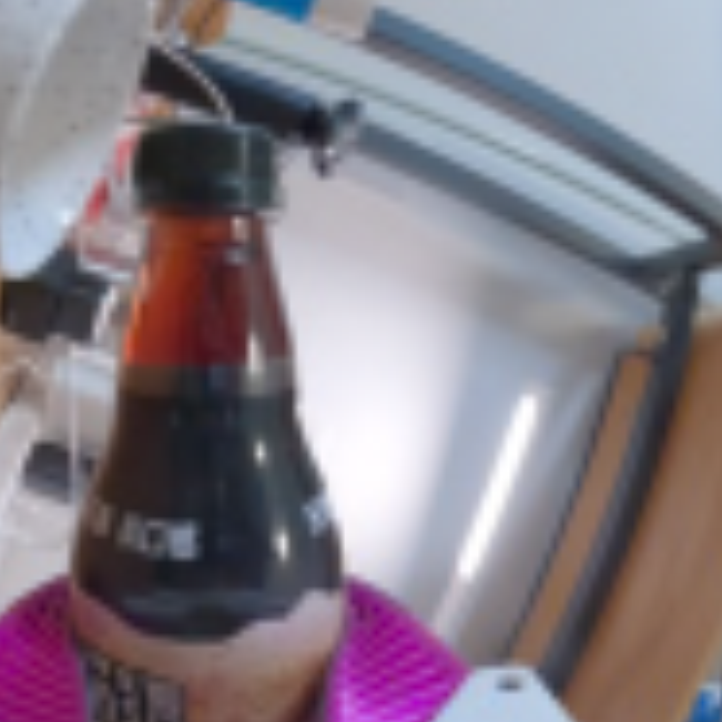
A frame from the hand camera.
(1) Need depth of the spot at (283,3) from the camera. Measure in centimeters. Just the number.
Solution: 33
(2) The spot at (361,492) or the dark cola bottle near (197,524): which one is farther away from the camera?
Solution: spot at (361,492)
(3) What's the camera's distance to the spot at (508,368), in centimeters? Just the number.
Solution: 66
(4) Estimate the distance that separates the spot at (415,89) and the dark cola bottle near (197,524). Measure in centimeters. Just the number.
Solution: 61
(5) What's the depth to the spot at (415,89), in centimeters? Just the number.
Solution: 63
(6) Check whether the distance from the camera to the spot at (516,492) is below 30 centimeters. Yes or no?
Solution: no
